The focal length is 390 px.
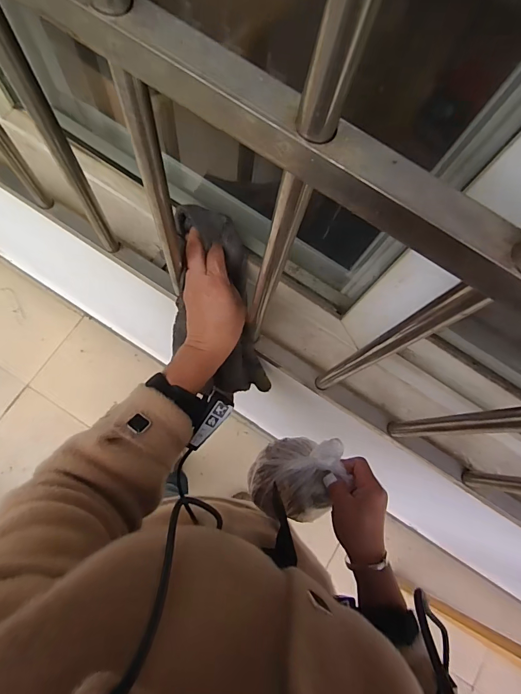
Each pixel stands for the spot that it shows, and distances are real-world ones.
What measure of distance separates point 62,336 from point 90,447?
1199 mm

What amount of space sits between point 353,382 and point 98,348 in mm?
1095

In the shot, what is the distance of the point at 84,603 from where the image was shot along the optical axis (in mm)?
194

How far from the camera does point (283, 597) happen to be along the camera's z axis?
276 mm

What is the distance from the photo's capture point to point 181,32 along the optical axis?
0.610 ft

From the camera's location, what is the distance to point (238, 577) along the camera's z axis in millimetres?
274

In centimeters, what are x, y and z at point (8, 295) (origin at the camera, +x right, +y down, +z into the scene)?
(-92.3, -19.0, 144.6)

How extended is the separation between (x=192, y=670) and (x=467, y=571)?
1536 mm

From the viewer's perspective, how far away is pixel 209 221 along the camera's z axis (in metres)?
0.43

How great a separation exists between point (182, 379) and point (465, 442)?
39.7 centimetres

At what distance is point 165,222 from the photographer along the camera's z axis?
36.3 centimetres

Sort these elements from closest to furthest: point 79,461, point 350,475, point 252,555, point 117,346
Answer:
point 252,555 → point 79,461 → point 350,475 → point 117,346

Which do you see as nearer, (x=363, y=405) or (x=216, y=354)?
(x=216, y=354)

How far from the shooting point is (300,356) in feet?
1.85

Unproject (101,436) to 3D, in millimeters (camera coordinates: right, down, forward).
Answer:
(-154, 88, 384)

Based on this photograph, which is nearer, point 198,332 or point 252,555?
point 252,555

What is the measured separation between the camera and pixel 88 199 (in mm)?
443

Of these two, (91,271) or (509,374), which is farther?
(91,271)

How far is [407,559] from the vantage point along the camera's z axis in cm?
145.3

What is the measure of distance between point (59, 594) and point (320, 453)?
1.178ft

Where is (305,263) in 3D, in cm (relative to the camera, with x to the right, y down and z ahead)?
(6.5, -12.1, 57.2)

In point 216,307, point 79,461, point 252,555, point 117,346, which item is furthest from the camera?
point 117,346

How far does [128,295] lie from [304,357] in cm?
98.5
